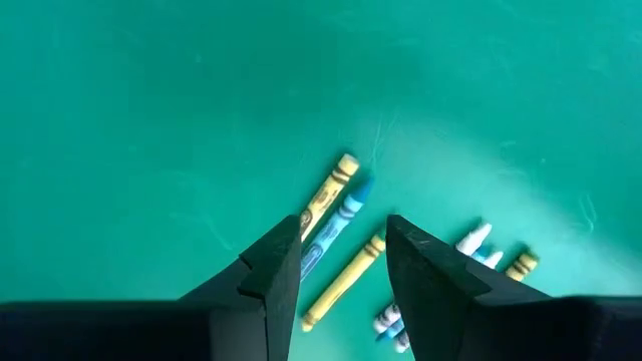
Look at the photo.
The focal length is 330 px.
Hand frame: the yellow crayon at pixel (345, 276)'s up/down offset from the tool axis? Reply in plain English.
The end-effector-frame vertical offset from the gripper line to the yellow crayon at pixel (345, 276) comes out to 5.8 cm down.
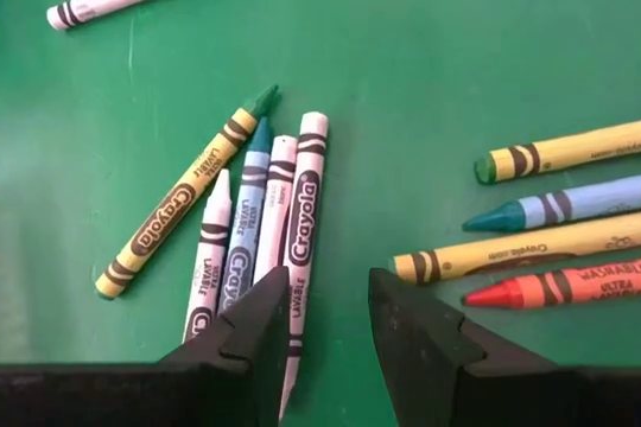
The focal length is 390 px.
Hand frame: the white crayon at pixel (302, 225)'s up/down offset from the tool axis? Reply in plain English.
The end-effector-frame vertical offset from the gripper line to the white crayon at pixel (302, 225) comes out to 1.3 cm up.
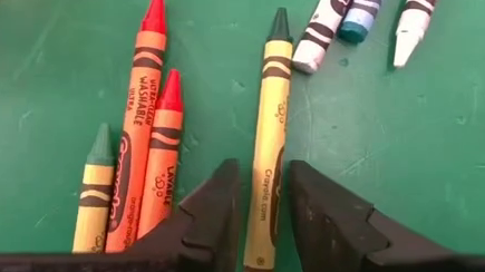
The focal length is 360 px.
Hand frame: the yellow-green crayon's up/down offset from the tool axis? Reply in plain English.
The end-effector-frame vertical offset from the gripper line to the yellow-green crayon comes out to 1.1 cm up.
